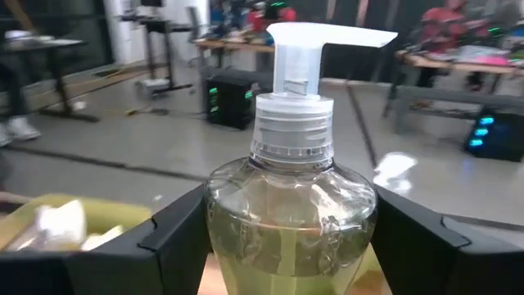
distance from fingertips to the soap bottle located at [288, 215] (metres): 0.030
